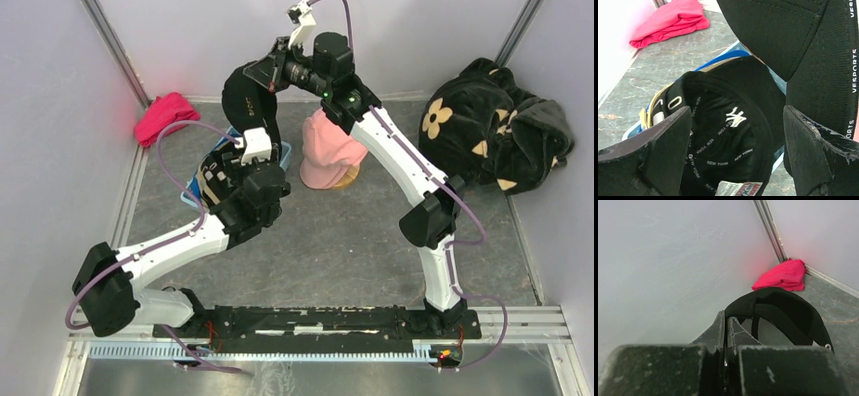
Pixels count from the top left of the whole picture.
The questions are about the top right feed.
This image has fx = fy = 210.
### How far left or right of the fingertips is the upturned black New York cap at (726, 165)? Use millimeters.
20 mm left

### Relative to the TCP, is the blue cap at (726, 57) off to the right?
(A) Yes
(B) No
(B)

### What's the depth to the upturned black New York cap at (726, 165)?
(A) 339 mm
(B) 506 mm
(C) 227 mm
(A)

